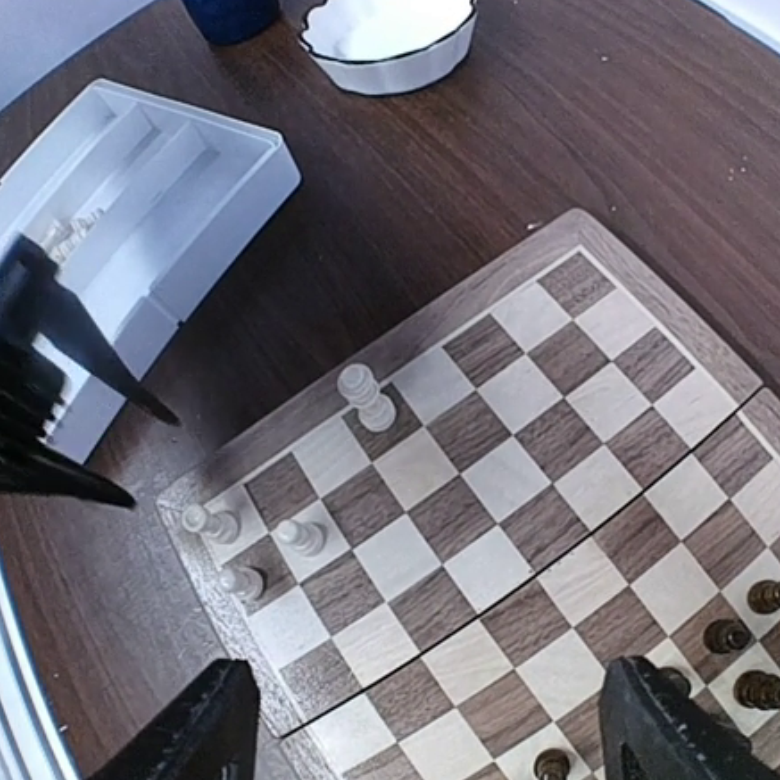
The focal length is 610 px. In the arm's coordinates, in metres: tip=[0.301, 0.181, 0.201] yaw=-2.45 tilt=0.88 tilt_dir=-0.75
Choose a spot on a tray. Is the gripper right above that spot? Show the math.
Tray: pixel (143, 199)
Where the gripper would land: (489, 668)
Error right in the picture ~ -0.237 m
Error up in the picture ~ 0.310 m
Picture right, in the arm's axes = (cos(yaw), sin(yaw)) = (cos(-2.45), sin(-2.45)) = (-0.770, -0.638)
Picture up, in the arm's axes = (-sin(yaw), cos(yaw)) = (0.638, -0.770)
Move = error right * picture right + error up * picture up = -0.237 * (-0.770, -0.638) + 0.310 * (0.638, -0.770) = (0.380, -0.087) m
Target = tip + move = (0.301, 0.181) + (0.380, -0.087) = (0.681, 0.094) m
Distance to move = sqrt(0.380**2 + (-0.087)**2) = 0.390 m
Lined up (within 0.02 m)? 0.390 >= 0.02, so no
